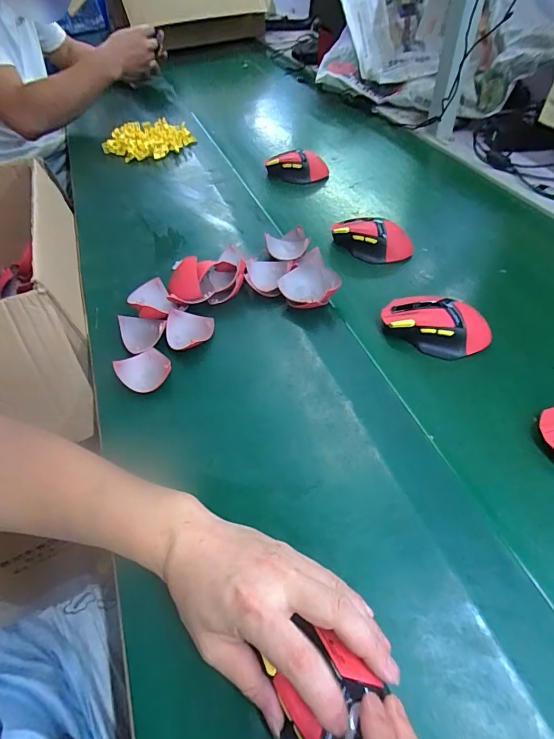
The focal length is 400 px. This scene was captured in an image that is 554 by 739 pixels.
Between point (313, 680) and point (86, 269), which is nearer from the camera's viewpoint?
point (313, 680)

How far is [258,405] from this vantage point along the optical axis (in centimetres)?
41.9

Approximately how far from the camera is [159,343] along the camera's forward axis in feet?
1.529

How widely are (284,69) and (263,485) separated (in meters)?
1.244

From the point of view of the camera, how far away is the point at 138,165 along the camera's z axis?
2.744 ft

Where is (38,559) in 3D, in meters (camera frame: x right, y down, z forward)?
(-0.506, 0.401, 0.839)

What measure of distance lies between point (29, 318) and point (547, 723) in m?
0.553

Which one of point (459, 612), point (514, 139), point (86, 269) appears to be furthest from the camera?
point (514, 139)

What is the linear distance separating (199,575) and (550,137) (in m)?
0.886

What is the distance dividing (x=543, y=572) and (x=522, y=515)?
4.2cm

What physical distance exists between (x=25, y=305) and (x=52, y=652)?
350 mm

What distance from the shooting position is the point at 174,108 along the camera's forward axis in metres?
1.093

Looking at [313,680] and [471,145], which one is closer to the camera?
[313,680]

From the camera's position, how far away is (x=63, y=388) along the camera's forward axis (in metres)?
0.463

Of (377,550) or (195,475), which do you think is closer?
(377,550)

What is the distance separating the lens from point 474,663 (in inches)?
10.62

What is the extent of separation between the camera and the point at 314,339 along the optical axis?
46.7cm

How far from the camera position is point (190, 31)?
1.414m

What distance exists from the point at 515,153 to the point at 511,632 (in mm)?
775

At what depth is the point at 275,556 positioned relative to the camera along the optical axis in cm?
27.3

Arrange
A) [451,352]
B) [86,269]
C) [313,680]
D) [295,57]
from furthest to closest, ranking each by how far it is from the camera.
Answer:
[295,57] → [86,269] → [451,352] → [313,680]

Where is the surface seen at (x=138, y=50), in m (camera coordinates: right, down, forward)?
(-0.355, -0.817, 1.016)

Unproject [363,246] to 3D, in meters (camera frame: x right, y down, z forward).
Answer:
(0.122, -0.174, 0.561)
